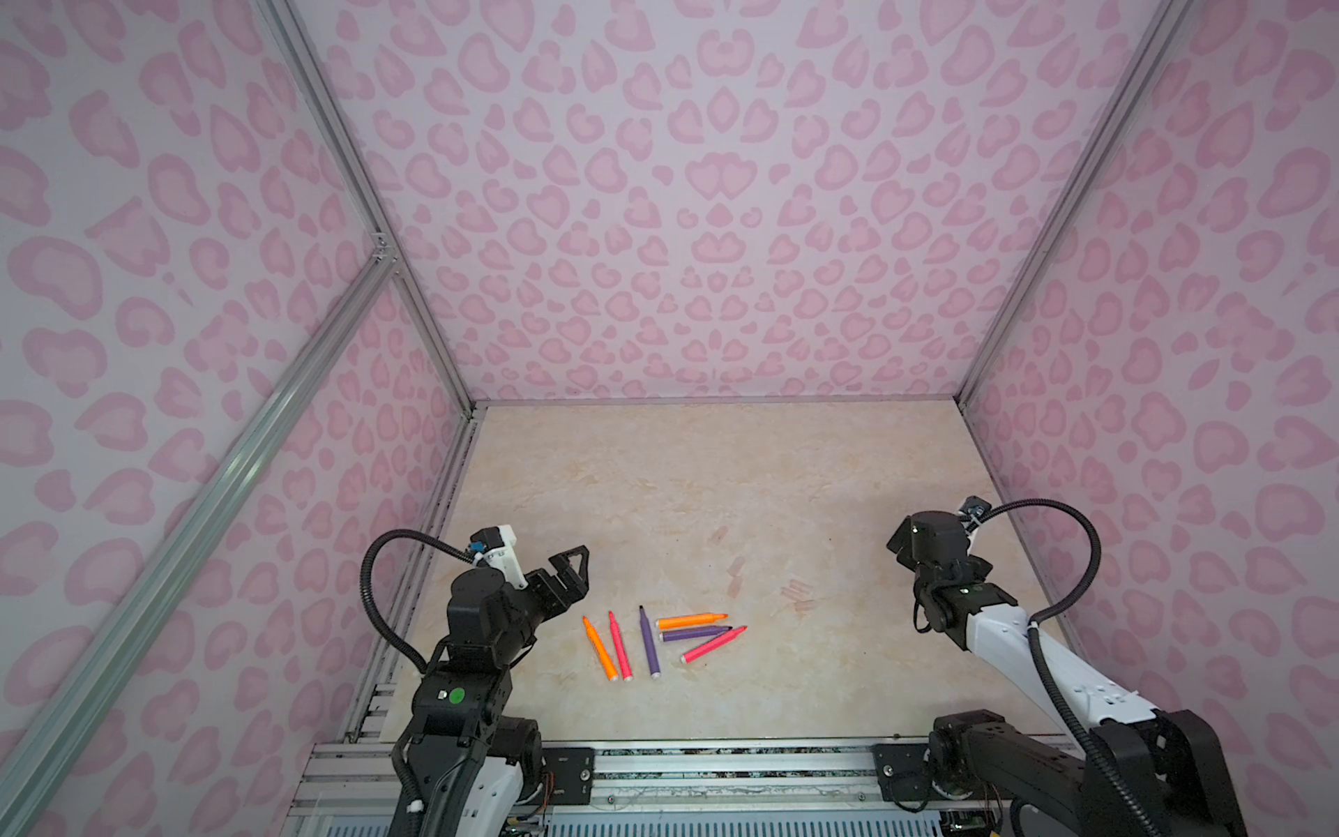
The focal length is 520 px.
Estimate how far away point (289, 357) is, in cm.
74.1
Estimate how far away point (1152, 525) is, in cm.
78.6
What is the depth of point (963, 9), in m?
0.725
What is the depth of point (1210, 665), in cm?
69.8
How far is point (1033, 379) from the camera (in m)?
1.038
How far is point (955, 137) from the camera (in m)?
0.837
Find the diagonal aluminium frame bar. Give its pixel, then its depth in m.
(186, 549), 0.548 m
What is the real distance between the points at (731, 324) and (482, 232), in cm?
51.0
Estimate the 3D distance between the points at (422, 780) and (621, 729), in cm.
37.0
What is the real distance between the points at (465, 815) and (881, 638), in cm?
65.2
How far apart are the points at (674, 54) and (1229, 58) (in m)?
0.712
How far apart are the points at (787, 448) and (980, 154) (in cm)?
62.4
